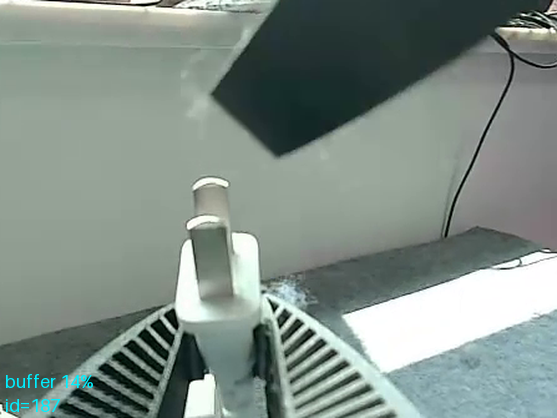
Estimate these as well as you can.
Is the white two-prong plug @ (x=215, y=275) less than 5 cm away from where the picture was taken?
No.
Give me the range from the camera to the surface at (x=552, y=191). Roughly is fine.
83 cm.
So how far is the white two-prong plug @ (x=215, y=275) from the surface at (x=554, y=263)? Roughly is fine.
61 cm.
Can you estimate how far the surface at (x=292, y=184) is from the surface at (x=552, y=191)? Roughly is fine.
45 cm.
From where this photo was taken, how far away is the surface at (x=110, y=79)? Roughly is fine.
44 cm.
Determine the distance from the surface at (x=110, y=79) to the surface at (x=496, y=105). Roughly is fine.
49 cm.
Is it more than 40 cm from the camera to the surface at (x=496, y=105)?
Yes.
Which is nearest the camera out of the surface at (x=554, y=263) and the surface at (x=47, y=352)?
The surface at (x=47, y=352).
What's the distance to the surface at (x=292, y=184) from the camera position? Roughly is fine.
58 cm.
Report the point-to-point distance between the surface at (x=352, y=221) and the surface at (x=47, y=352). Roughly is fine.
35 cm.
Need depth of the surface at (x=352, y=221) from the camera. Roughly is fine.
64 cm.
